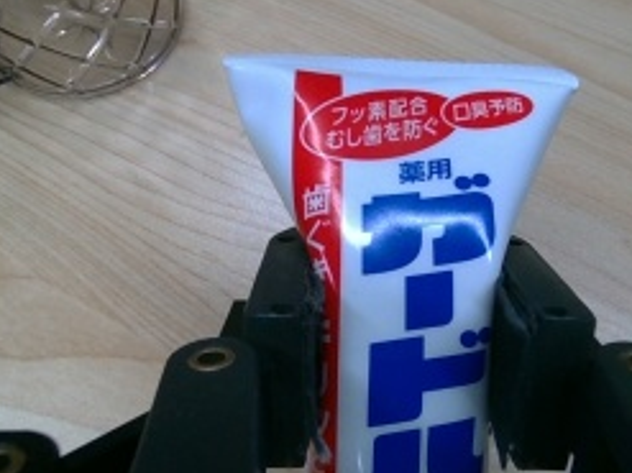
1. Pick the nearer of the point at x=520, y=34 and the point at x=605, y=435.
point at x=605, y=435
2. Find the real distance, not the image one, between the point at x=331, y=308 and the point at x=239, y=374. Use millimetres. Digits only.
21
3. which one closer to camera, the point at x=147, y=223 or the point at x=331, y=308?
point at x=331, y=308
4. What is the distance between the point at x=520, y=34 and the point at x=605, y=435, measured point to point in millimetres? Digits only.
170
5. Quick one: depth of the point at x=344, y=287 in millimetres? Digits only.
84
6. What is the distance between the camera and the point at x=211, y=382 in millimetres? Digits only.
67
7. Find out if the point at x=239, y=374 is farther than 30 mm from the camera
yes
